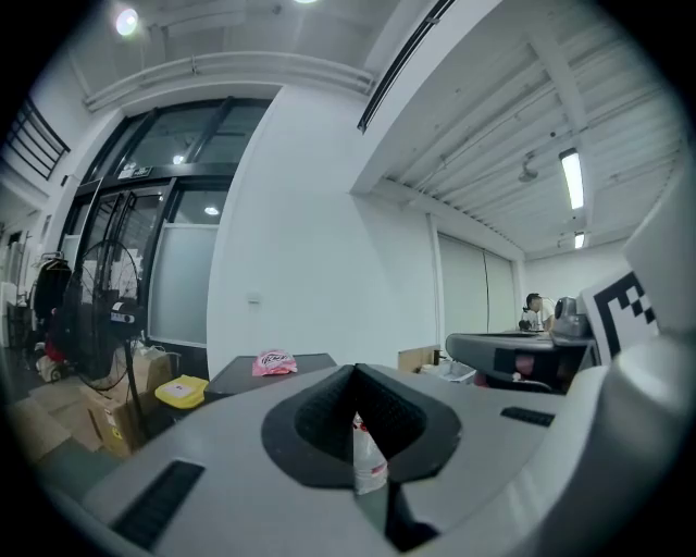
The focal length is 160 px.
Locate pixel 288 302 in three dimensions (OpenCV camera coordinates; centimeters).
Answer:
(-50.0, 18.7, 127.8)

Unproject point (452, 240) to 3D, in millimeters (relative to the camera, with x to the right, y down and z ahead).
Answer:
(1702, -650, 2426)

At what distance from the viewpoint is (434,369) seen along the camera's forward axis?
4.818 ft

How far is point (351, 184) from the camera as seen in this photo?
62.41 inches

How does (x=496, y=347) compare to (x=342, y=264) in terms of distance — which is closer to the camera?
(x=496, y=347)

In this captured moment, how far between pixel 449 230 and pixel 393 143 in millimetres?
1737

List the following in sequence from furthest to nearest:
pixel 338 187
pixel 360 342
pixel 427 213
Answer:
pixel 427 213
pixel 338 187
pixel 360 342

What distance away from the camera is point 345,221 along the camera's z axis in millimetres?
1564

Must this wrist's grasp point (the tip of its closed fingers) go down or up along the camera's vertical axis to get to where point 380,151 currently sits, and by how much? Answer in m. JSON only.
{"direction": "up", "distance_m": 1.089}

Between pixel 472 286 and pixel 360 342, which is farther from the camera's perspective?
pixel 472 286

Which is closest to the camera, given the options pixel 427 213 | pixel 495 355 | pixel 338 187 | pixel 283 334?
pixel 495 355

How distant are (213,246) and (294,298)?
1.08 m

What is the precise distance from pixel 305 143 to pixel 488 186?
230.6 centimetres

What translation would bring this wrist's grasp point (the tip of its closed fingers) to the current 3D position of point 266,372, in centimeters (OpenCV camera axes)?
(-40.2, 38.5, 55.7)

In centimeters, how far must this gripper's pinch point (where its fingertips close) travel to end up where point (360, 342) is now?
142.1

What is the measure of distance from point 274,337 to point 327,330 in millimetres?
440

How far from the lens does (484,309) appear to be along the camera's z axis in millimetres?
2525

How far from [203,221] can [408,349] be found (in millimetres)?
2656

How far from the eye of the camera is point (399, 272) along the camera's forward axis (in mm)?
1695

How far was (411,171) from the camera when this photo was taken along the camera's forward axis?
159.0 cm

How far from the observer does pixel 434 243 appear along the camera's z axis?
76.58 inches

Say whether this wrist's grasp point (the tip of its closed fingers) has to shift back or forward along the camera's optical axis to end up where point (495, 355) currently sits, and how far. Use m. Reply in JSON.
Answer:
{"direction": "back", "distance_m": 0.019}

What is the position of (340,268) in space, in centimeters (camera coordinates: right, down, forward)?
(-8.4, -10.8, 147.5)

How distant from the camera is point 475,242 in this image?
8.216 feet

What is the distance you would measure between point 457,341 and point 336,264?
137.1 cm

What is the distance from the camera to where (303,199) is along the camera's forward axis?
145.3cm

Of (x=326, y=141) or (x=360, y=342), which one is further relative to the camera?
(x=326, y=141)
